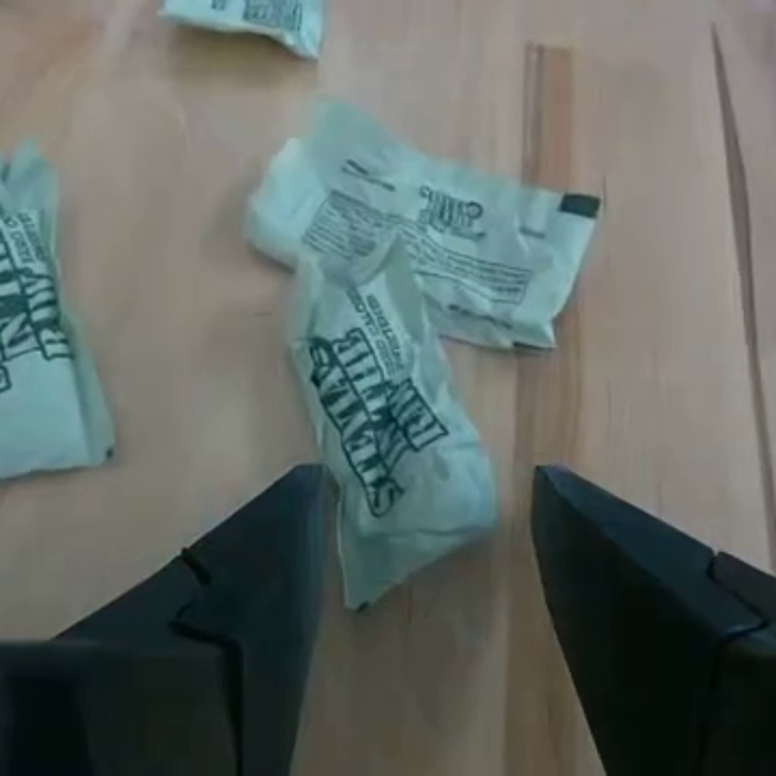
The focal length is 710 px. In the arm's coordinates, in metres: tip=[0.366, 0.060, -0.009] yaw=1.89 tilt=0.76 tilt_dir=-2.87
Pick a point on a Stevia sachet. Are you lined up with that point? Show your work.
Stevia sachet: pixel (386, 440)
Spot straight below the gripper: (446, 503)
Error right in the image ≈ -0.010 m
Error up in the image ≈ 0.009 m
Image right, in the arm's axes = (cos(yaw), sin(yaw)) = (cos(1.89), sin(1.89)) = (-0.314, 0.949)
Image up, in the arm's axes = (-sin(yaw), cos(yaw)) = (-0.949, -0.314)
Move = error right × image right + error up × image up = -0.010 × (-0.314, 0.949) + 0.009 × (-0.949, -0.314) = (-0.005, -0.012) m
Goal = tip + move = (0.366, 0.060) + (-0.005, -0.012) = (0.361, 0.048) m
Distance to move = √((-0.005)² + (-0.012)²) = 0.013 m
Lined up (within 0.02 m)? 0.013 < 0.02, so yes
